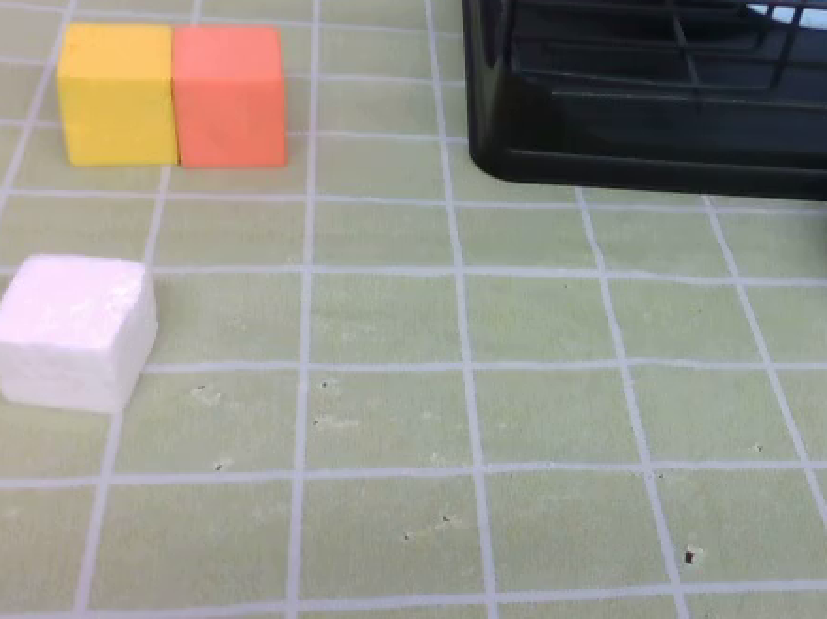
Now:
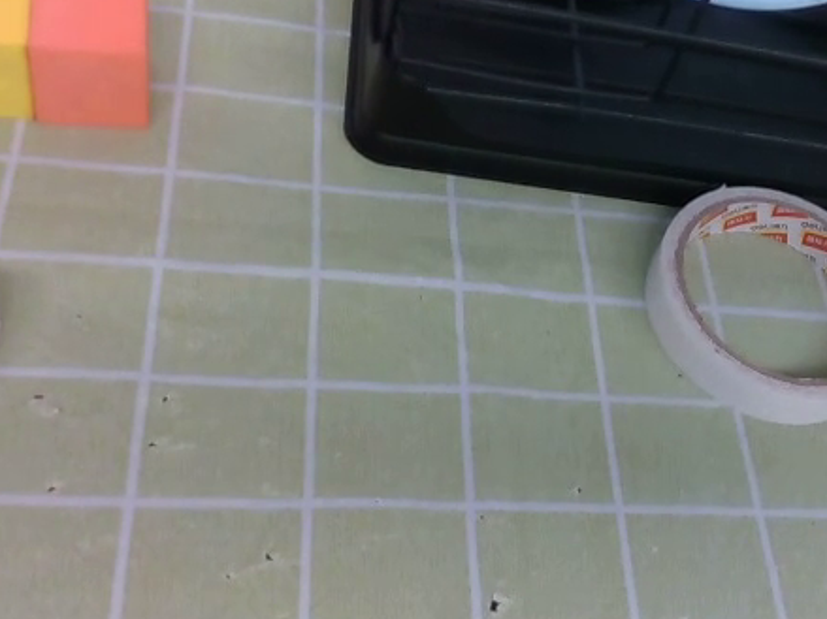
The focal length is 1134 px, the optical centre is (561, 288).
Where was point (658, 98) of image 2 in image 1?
[777, 92]
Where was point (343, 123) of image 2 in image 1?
[469, 151]
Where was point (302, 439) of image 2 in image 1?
[464, 413]
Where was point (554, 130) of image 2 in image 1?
[679, 126]
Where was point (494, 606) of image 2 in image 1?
[689, 558]
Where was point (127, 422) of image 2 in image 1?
[288, 405]
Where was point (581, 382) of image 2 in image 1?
[742, 353]
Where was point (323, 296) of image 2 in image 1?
[468, 290]
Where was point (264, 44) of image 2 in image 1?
[387, 95]
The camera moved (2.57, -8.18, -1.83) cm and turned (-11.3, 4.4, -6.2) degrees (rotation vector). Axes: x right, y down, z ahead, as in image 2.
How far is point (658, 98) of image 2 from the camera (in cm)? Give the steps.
Match in image 1: (777, 92)
Lens distortion: small
Corrected for the turn = (777, 92) rotated by (11.3, -4.4, 6.2) degrees = (730, -124)
Parallax in y = -124 - 98 = -222 px
Pixels from centre = -124 - 288 = -412 px
Depth = (focal length * move down - pixels from centre * move ahead) / parallax = (1134 * (-8.18) - (-412) * (-1.83)) / (-222) = (-9276.12 - 753.96) / (-222) = -10030.08 / (-222) = 45.2 cm
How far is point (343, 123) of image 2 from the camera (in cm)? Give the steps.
Match in image 1: (469, 151)
Lens distortion: small
Corrected for the turn = (469, 151) rotated by (11.3, -4.4, 6.2) degrees = (403, -101)
Parallax in y = -101 - 123 = -224 px
Pixels from centre = -101 - 288 = -389 px
Depth = (focal length * move down - pixels from centre * move ahead) / parallax = (1134 * (-8.18) - (-389) * (-1.83)) / (-224) = (-9276.12 - 711.87) / (-224) = -9987.99 / (-224) = 44.6 cm
